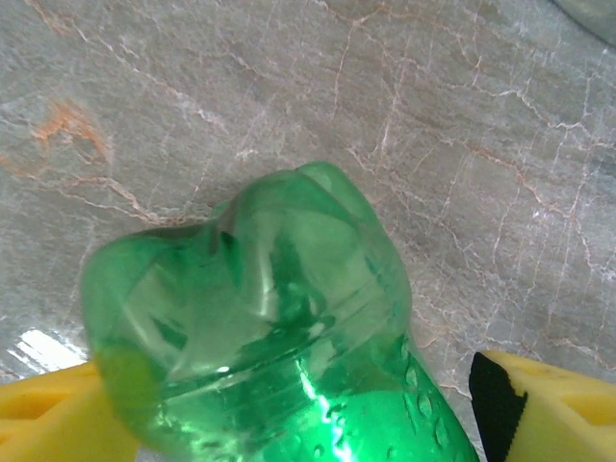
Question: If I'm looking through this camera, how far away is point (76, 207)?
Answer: 101 mm.

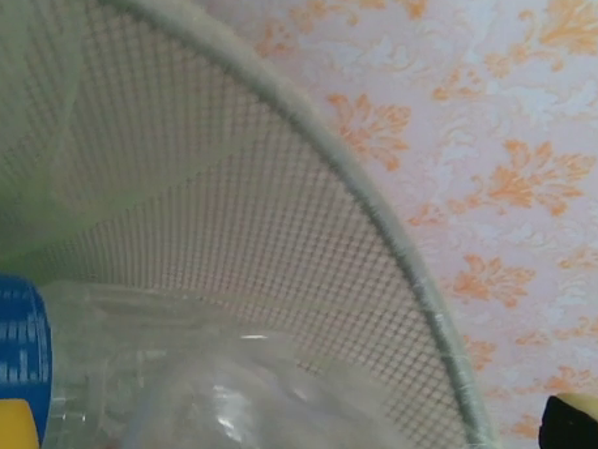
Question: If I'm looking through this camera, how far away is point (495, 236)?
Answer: 320 mm.

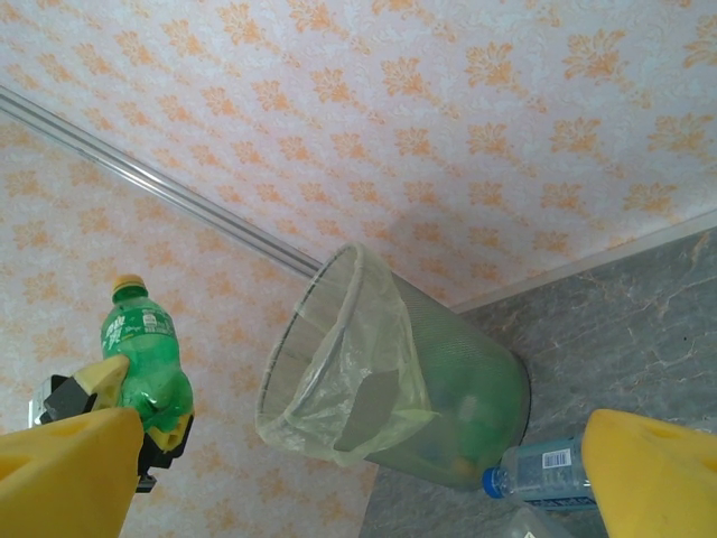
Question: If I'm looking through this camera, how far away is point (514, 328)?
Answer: 657 mm.

